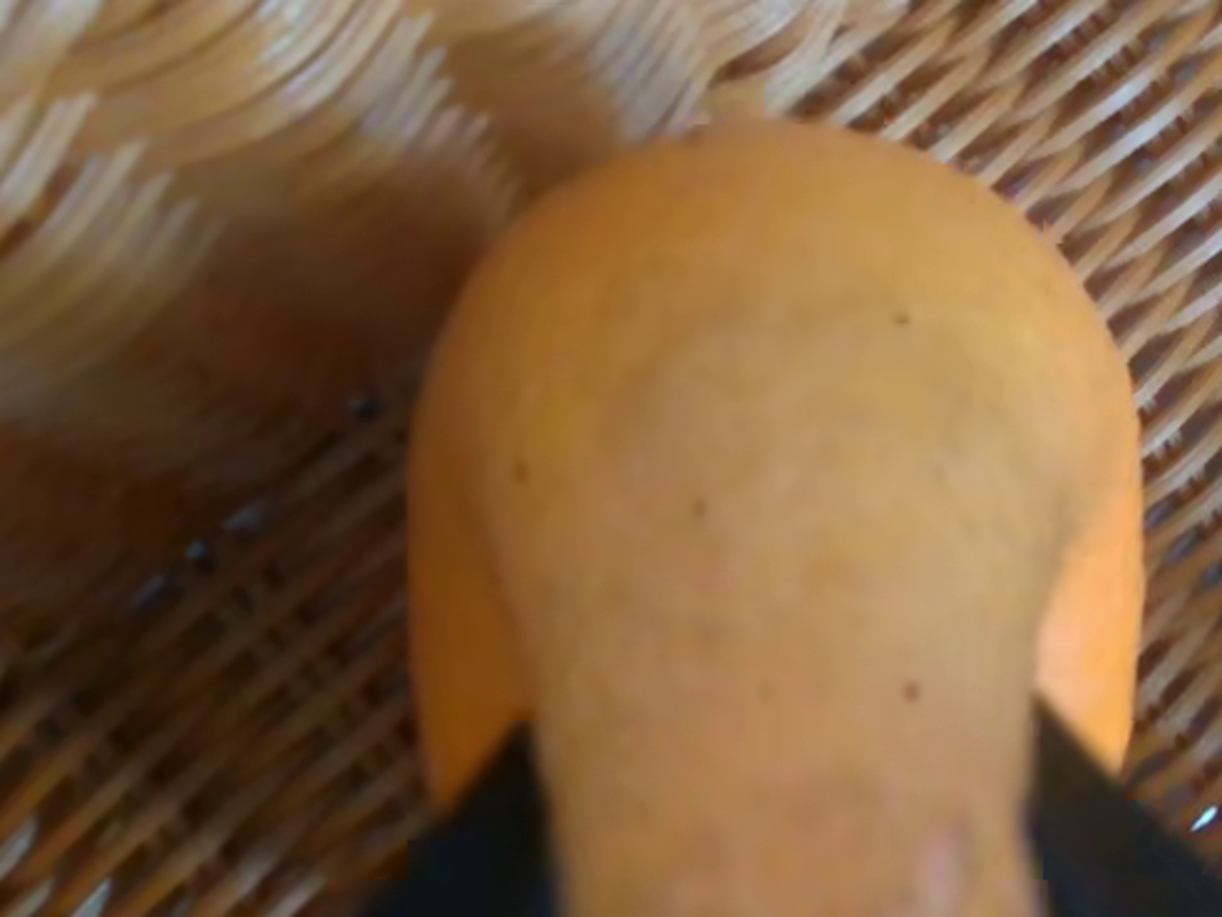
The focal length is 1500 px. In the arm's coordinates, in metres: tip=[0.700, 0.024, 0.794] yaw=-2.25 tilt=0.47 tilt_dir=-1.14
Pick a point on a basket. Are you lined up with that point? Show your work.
Basket: pixel (274, 26)
Where the gripper would land: (681, 652)
Offset right in the picture ≈ -0.038 m
Offset up in the picture ≈ 0.052 m
Picture right, in the arm's axes = (cos(yaw), sin(yaw)) = (cos(-2.25), sin(-2.25)) = (-0.628, -0.778)
Picture up, in the arm's axes = (-sin(yaw), cos(yaw)) = (0.778, -0.628)
Move = offset right × picture right + offset up × picture up = -0.038 × (-0.628, -0.778) + 0.052 × (0.778, -0.628) = (0.064, -0.003) m
Target = tip + move = (0.700, 0.024) + (0.064, -0.003) = (0.764, 0.021) m
Distance to move = √(0.064² + (-0.003)²) = 0.064 m
Lined up (within 0.02 m)? 0.064 ≥ 0.02, so no
